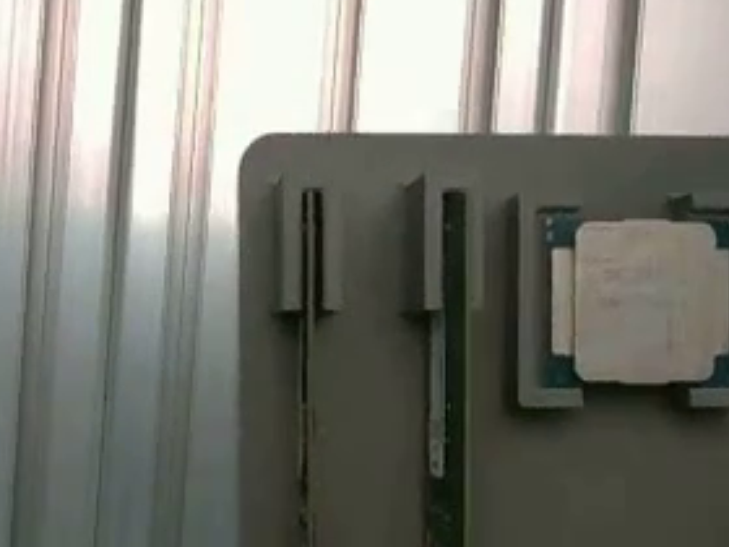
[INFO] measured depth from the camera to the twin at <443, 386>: 0.274 metres
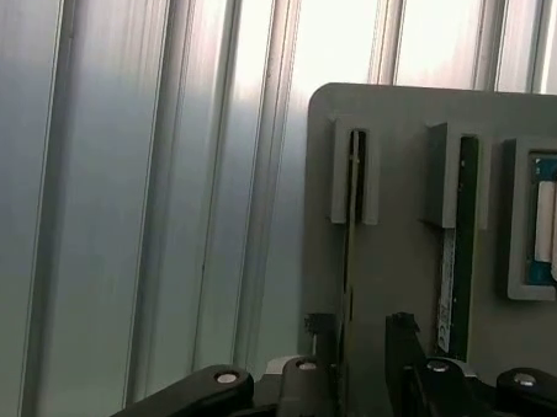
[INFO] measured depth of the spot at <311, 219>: 0.182 metres
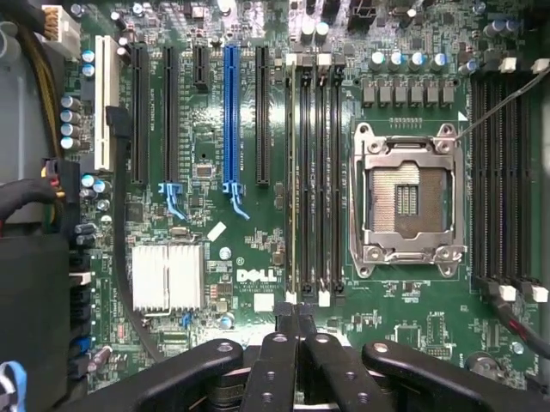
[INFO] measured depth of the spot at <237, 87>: 0.224 metres
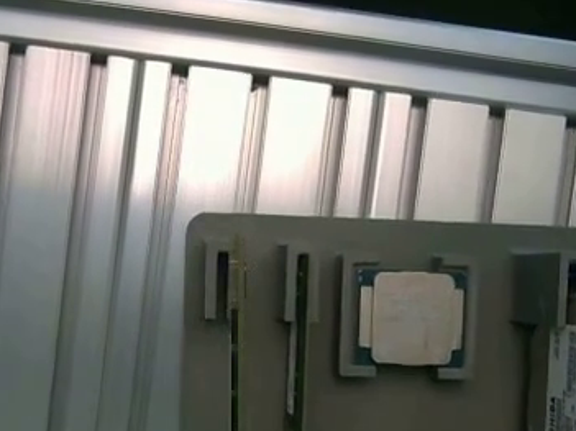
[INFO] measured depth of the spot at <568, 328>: 0.294 metres
